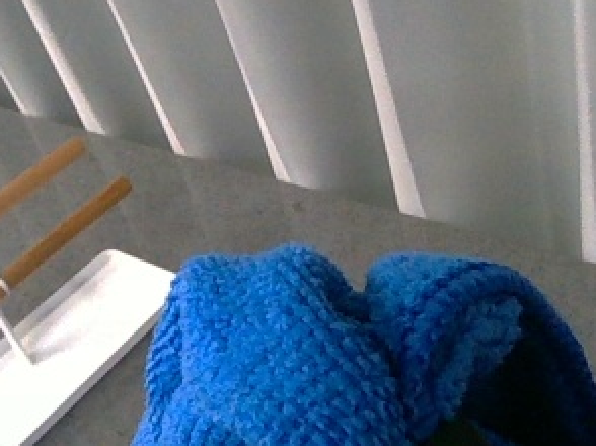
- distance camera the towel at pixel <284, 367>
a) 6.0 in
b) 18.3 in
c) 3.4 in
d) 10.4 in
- c
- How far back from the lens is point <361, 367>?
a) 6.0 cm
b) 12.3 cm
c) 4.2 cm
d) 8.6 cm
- d
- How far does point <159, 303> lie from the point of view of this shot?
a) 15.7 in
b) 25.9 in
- b
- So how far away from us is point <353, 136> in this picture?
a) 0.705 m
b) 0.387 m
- a
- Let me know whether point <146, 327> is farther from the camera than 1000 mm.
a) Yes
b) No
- b
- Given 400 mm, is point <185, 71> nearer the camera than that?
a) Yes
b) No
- b
